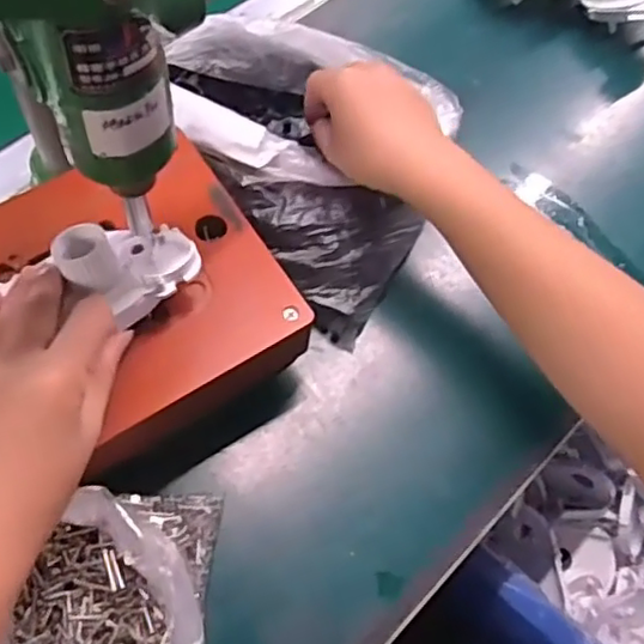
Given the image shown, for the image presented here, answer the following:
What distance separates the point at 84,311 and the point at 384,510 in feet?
0.670

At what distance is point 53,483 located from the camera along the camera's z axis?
297 millimetres

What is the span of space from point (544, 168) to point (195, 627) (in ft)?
1.236

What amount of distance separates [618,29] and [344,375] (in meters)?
0.384

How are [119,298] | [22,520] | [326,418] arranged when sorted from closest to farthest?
[22,520], [119,298], [326,418]

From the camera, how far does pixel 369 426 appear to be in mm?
431

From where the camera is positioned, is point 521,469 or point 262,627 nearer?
point 262,627

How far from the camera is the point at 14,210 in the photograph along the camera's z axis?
0.390 meters

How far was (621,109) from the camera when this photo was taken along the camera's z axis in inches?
21.47

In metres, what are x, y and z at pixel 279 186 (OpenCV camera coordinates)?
(-0.026, -0.083, 0.432)

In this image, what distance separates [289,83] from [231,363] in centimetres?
23.3

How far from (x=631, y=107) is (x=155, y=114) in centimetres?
42.2

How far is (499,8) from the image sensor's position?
576mm

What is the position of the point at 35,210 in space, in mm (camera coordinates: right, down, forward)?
(-159, -62, 391)

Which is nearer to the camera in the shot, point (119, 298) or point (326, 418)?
point (119, 298)

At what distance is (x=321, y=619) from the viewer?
0.374 meters

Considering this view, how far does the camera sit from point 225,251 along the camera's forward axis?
38.7 centimetres

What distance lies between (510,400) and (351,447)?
0.109m

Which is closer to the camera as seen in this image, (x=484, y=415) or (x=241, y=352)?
(x=241, y=352)

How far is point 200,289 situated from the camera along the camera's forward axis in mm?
377

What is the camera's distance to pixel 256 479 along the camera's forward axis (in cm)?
40.5

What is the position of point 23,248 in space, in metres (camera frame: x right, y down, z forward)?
(-0.161, -0.040, 0.380)

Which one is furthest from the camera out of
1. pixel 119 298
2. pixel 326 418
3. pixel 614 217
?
pixel 614 217
